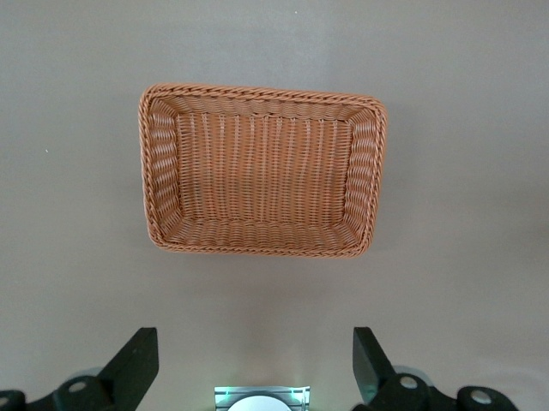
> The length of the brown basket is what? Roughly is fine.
Maybe 34 cm.
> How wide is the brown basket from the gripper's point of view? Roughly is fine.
Probably around 24 cm.
